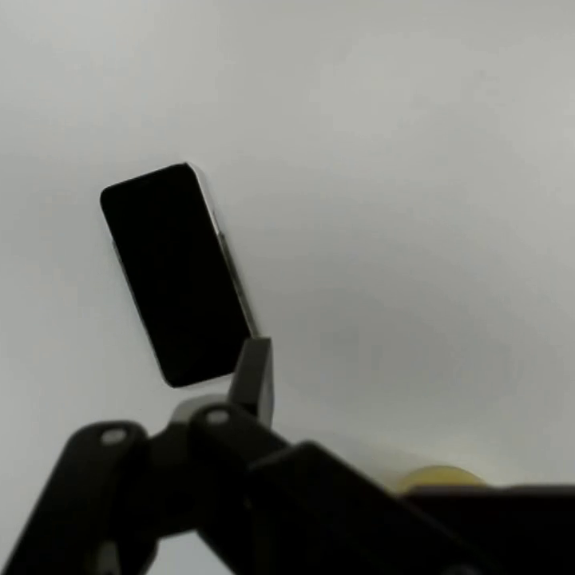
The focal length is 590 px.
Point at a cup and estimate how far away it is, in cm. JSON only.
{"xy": [439, 477], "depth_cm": 40.8}
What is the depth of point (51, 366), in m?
0.432
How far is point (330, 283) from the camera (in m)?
0.399
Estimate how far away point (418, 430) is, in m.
0.409
